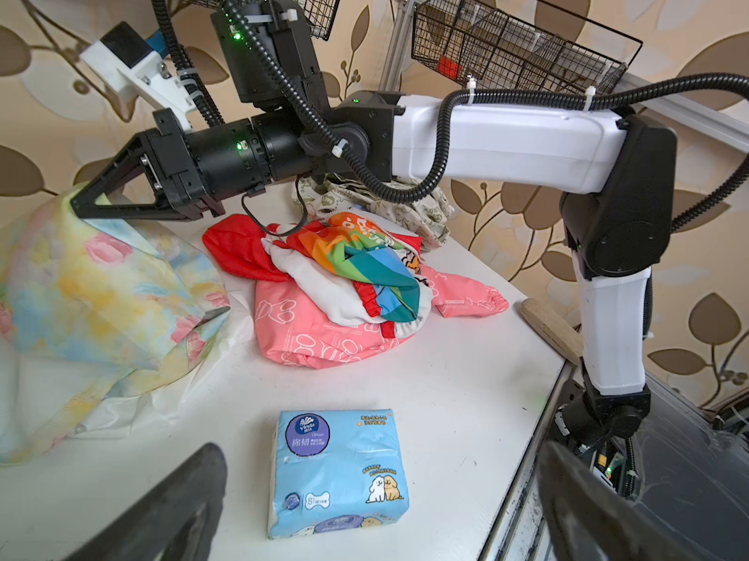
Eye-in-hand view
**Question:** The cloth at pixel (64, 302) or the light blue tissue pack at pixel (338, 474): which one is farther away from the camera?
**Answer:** light blue tissue pack

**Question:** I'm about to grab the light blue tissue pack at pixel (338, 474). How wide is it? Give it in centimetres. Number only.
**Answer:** 13.2

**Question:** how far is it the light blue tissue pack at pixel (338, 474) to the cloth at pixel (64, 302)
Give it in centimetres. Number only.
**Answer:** 27.1

